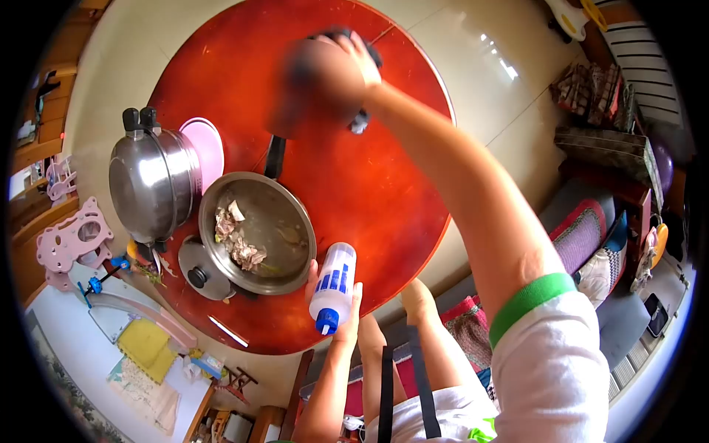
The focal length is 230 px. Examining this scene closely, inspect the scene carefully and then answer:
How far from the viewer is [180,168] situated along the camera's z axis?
14.07 inches

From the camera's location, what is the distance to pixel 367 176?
1.401ft

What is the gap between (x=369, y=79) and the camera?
33.3cm

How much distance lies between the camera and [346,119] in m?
0.390

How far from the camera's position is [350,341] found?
1.237 ft

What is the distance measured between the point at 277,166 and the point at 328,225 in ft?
0.569

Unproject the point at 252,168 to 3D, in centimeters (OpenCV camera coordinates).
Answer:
(-21.5, -9.5, 44.0)

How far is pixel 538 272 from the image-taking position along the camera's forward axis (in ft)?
0.367

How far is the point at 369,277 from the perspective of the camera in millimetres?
521

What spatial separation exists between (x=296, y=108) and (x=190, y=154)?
0.822ft

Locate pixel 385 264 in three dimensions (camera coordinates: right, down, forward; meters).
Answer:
(0.070, 0.116, 0.500)

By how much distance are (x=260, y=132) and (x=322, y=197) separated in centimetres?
19.1

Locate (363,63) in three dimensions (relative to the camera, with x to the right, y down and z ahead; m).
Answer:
(0.015, -0.256, 0.329)

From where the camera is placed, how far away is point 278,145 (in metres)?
0.349

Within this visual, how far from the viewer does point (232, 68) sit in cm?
36.6
